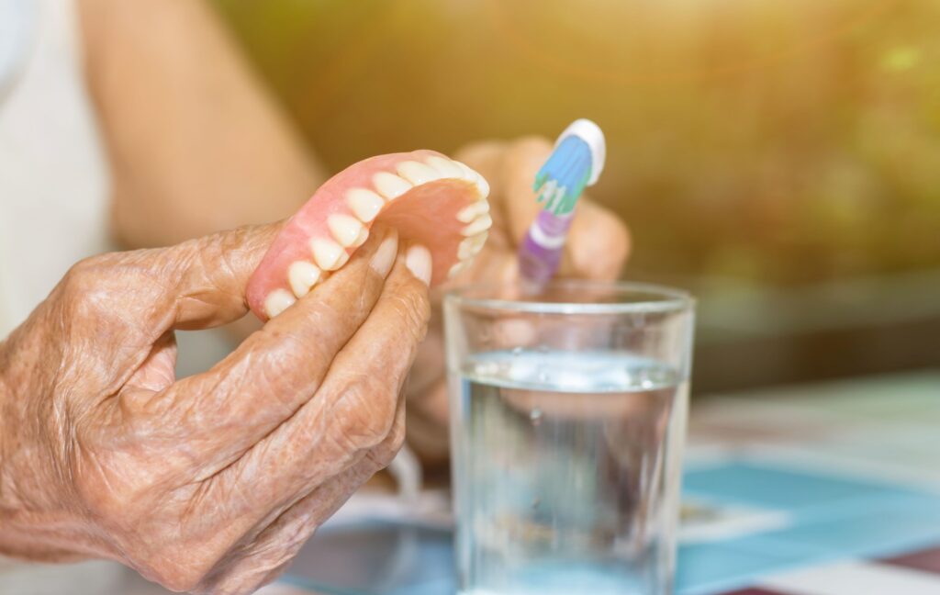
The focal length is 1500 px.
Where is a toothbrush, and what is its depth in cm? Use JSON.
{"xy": [560, 197], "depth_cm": 44.6}
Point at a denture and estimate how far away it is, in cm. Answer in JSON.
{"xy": [369, 200], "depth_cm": 37.3}
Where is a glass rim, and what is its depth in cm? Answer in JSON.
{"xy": [647, 306], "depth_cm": 44.8}
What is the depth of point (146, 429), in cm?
36.5
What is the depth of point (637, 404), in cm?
45.5
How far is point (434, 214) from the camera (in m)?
0.401
